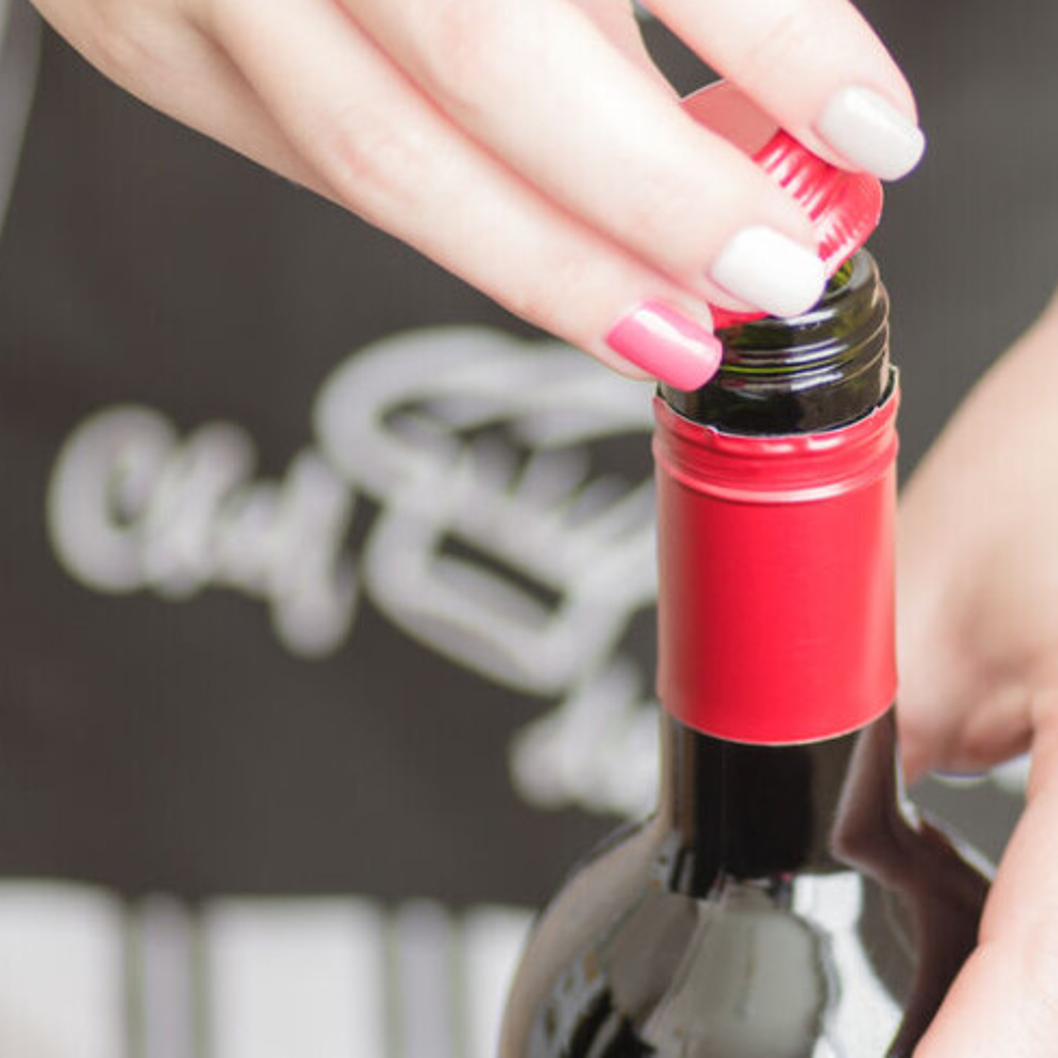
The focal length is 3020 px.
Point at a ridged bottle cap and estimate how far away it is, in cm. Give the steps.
Location: (796, 176)
Opposite edges: (710, 85), (855, 252)
Span in pixels = sqrt((855 - 710)^2 + (252 - 85)^2) = 221 px
Real span ≈ 2.8 cm
Depth = focal length * real span / span in pixels = 3020 * 2.8 / 221 = 38.3 cm
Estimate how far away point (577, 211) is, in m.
0.377
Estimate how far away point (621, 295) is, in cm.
38.3
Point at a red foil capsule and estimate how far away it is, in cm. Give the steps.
Location: (779, 577)
Opposite edges: (775, 742), (779, 439)
Span in pixels = sqrt((779 - 775)^2 + (742 - 439)^2) = 303 px
Real span ≈ 3.9 cm
Depth = focal length * real span / span in pixels = 3020 * 3.9 / 303 = 38.9 cm
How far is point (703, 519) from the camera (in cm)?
38.2
